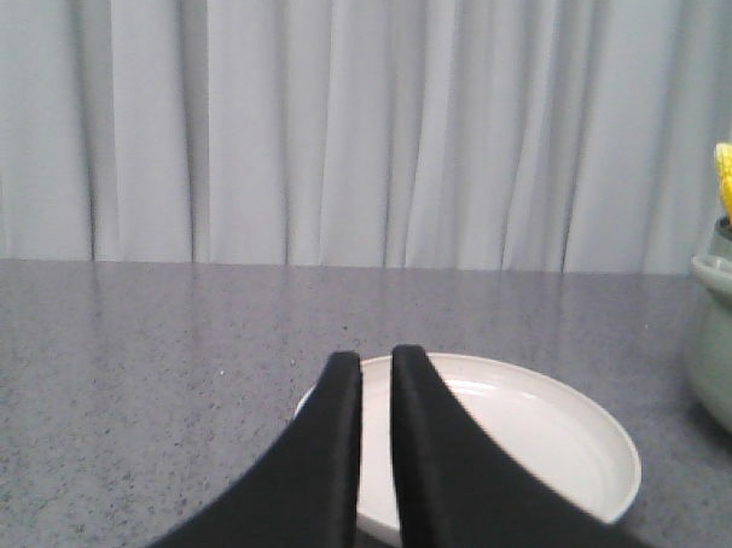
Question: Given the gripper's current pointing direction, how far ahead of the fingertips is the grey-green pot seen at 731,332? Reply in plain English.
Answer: The approach depth from the fingertips to the grey-green pot seen at 731,332 is about 22.8cm.

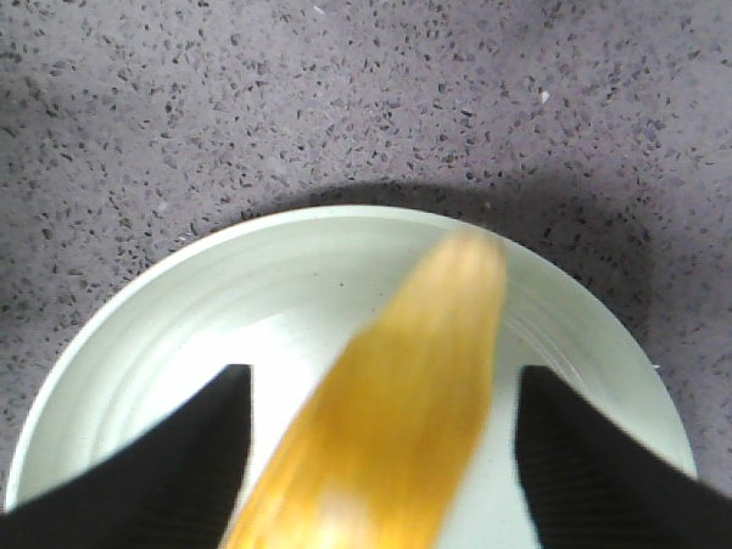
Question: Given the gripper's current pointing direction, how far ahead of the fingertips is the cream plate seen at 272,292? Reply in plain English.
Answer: The approach depth from the fingertips to the cream plate seen at 272,292 is about 5.3cm.

